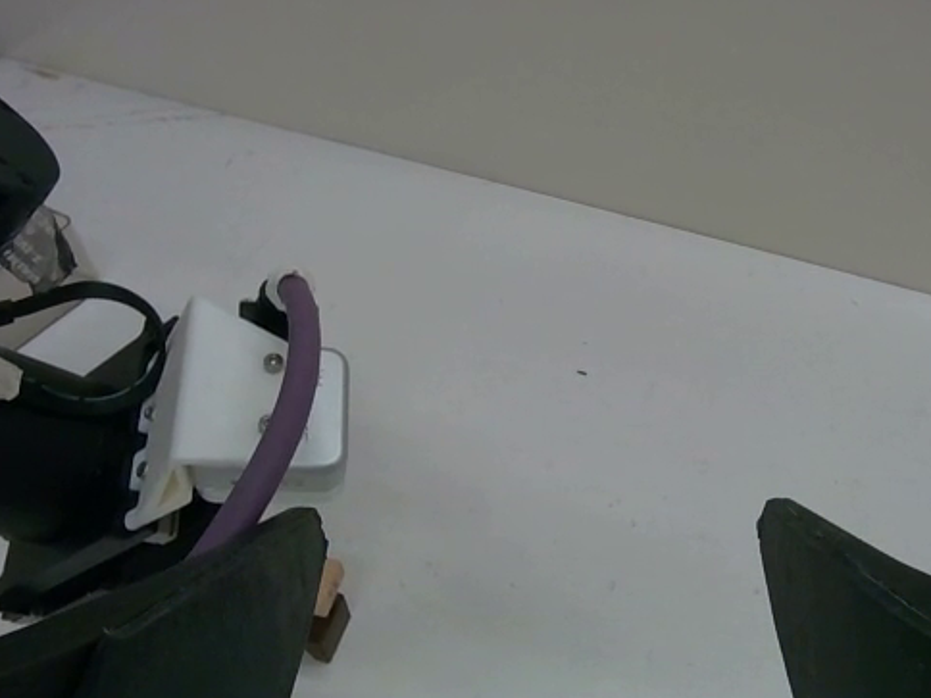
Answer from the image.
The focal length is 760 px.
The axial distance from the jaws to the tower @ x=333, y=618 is 10 centimeters.
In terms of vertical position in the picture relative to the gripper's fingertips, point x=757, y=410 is further up.
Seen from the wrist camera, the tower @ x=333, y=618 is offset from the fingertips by 12 centimeters left.
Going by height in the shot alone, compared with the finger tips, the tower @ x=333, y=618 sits lower.
